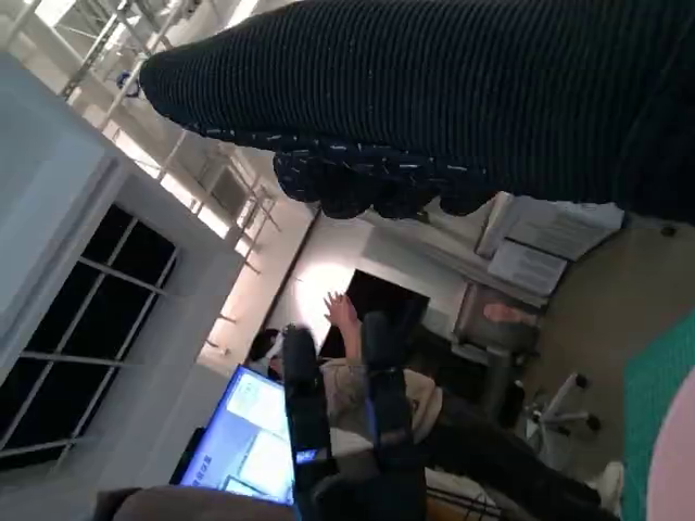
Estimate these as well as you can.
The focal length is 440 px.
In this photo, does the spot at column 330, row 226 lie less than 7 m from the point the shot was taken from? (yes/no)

yes

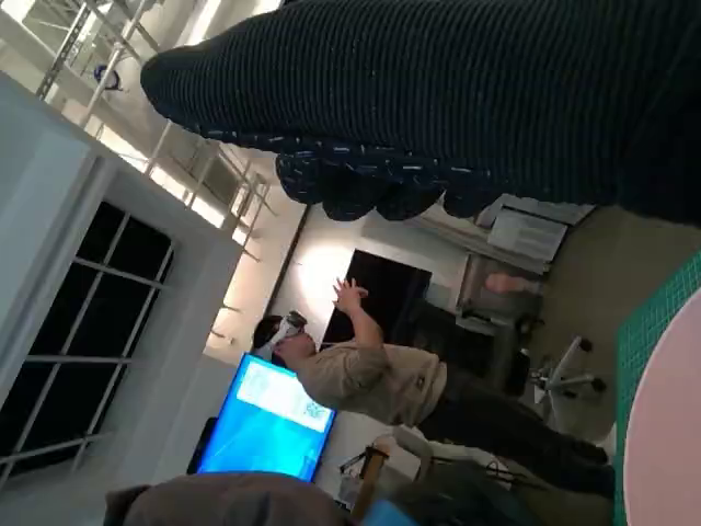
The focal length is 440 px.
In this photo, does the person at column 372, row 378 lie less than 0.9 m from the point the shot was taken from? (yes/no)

no

